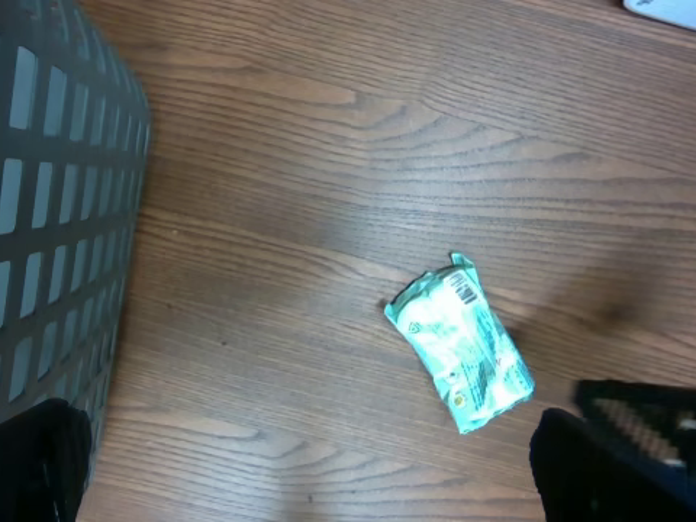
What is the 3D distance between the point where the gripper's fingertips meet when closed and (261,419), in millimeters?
318

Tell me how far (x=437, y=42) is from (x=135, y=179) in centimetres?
24.3

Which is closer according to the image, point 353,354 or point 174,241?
point 174,241

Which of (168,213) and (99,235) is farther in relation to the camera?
(168,213)

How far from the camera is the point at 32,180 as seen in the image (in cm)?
16.2

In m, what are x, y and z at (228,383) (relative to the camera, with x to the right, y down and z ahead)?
(-0.100, 0.102, 0.383)

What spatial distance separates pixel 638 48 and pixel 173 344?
0.428m

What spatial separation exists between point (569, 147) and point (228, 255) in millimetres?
278

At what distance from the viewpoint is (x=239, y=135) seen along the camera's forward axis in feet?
1.173

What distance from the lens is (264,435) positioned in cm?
39.2

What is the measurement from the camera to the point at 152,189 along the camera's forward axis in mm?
358

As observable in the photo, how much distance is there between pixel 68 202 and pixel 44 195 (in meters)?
0.026

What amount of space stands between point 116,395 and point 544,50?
1.430 feet

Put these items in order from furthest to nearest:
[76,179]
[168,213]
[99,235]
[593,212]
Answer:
[593,212]
[168,213]
[99,235]
[76,179]

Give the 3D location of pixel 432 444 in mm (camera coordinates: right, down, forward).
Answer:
(71, 155, 404)

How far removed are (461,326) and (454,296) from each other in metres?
0.024

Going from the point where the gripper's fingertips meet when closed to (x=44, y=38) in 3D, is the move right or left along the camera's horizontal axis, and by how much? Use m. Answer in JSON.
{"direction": "left", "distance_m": 0.095}

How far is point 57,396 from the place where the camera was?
9.08 inches

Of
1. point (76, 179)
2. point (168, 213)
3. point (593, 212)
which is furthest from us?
point (593, 212)

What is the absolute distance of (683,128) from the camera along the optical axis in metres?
0.383

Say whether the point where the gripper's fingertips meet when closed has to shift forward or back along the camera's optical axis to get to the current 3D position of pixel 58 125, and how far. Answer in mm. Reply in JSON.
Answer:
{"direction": "forward", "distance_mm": 82}

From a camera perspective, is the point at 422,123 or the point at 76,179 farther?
the point at 422,123

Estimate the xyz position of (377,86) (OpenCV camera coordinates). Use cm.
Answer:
(2.2, -13.3, 36.1)

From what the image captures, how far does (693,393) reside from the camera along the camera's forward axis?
0.252 m

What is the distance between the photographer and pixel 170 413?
384mm

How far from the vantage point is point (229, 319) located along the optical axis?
1.234 feet

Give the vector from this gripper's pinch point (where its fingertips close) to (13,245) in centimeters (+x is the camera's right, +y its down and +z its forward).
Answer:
(-11.0, -4.0, 6.2)
